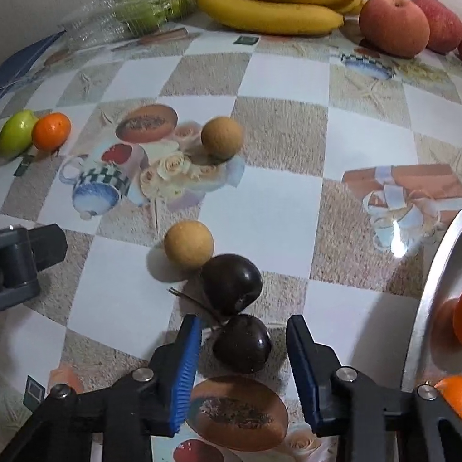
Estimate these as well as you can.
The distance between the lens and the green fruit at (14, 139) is 18.0 cm.
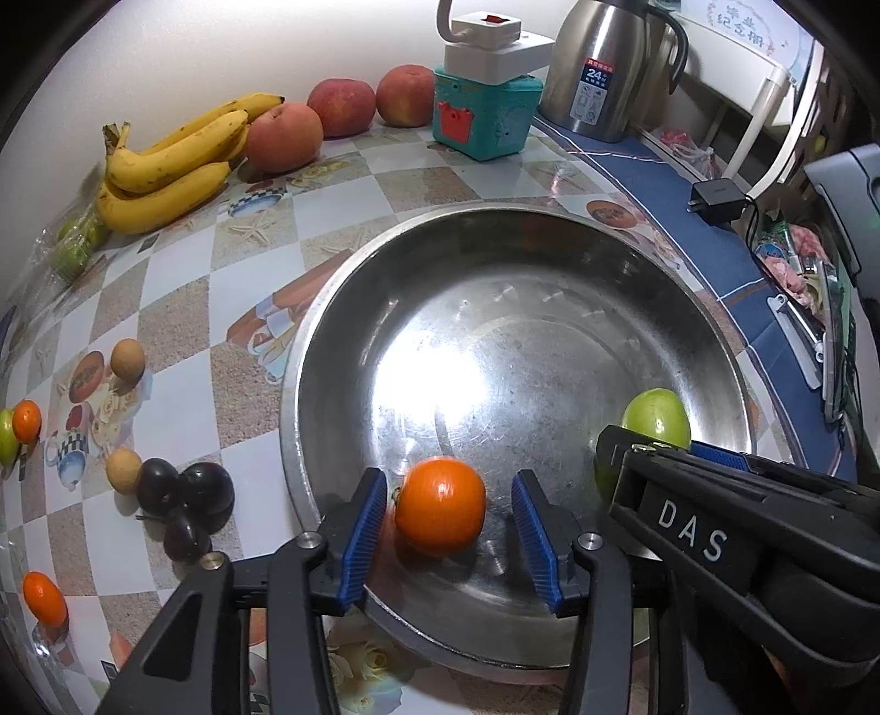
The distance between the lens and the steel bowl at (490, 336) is 17.3 cm.
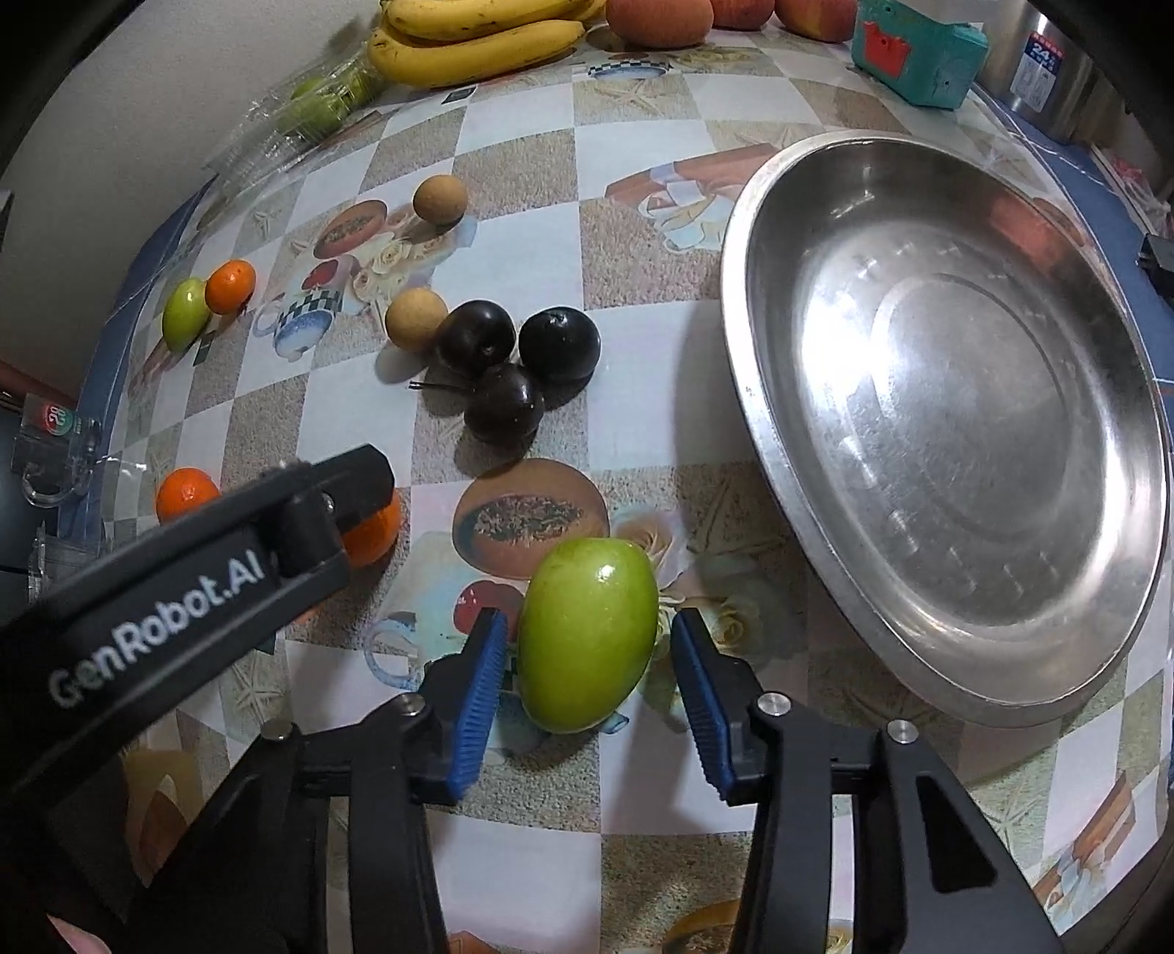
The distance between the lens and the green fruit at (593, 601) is 10.5 cm.
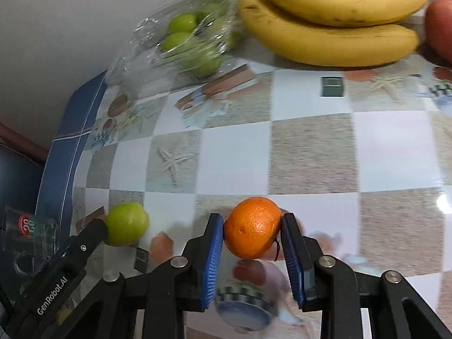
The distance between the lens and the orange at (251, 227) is 10.6 cm.
